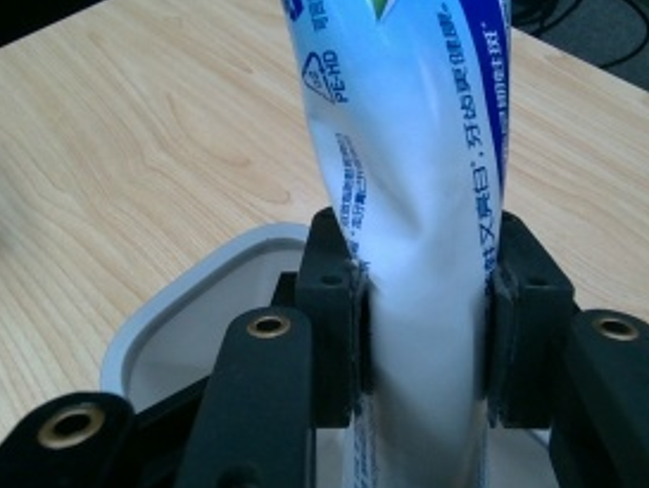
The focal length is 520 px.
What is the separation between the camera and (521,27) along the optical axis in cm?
140.7

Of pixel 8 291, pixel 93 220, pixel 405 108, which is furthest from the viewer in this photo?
pixel 93 220

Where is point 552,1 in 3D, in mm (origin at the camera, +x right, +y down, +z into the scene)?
(670, -714, 1439)

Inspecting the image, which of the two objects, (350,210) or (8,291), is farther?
(8,291)

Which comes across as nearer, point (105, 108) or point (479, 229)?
point (479, 229)

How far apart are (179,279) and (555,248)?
0.208 meters

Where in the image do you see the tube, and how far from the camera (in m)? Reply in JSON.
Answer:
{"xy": [417, 158], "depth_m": 0.075}

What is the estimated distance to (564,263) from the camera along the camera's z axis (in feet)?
0.886

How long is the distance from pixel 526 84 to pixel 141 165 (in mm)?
268

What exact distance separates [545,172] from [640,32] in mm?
1409

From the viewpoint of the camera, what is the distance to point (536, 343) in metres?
0.076

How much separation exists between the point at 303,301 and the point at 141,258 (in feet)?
0.805

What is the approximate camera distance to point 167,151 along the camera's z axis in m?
0.347

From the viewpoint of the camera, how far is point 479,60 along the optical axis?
0.238ft

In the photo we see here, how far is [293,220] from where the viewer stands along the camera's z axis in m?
0.304

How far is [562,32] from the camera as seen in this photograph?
139.1 centimetres

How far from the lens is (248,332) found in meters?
0.073

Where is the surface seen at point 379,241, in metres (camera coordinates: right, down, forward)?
(0.009, 0.000, 0.081)
